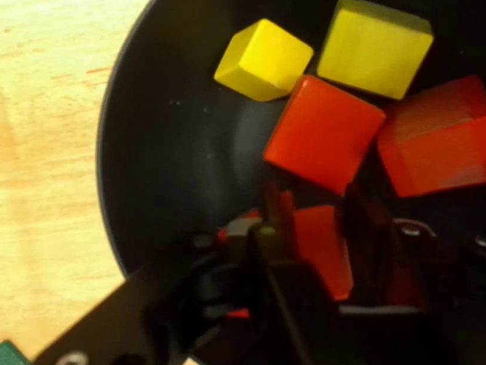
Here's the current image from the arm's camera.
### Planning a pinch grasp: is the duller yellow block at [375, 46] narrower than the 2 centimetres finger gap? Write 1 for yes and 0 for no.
0

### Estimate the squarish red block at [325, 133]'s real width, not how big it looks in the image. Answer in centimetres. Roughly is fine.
Approx. 4 centimetres.

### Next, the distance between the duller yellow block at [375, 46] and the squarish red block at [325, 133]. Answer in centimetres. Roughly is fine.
Approx. 4 centimetres.

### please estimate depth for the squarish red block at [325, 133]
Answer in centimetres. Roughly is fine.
Approx. 16 centimetres.

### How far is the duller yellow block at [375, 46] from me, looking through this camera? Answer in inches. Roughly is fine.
Approx. 6 inches.

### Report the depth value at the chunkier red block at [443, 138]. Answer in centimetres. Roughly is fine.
Approx. 16 centimetres.

